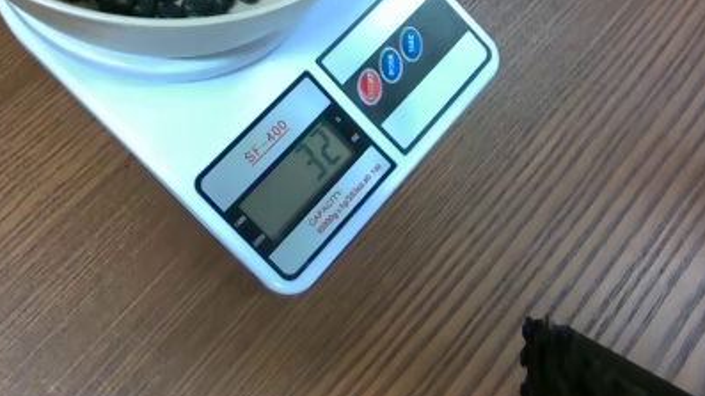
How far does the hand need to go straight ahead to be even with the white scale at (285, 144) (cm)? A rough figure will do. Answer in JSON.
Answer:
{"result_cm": 14}
